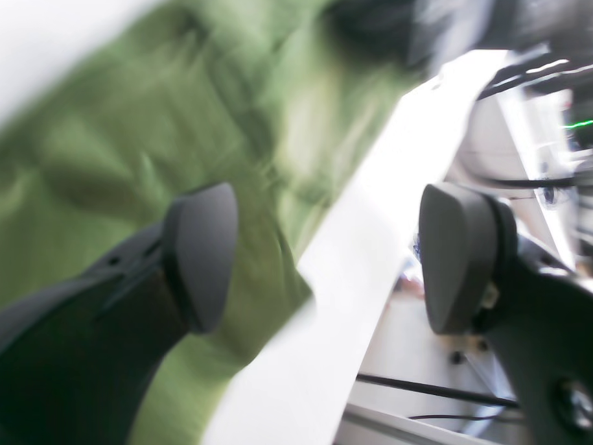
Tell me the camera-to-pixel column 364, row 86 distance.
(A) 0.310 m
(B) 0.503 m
A

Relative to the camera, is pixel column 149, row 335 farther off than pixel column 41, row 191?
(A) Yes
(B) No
B

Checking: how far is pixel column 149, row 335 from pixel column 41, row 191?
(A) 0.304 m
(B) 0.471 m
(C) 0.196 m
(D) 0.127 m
D

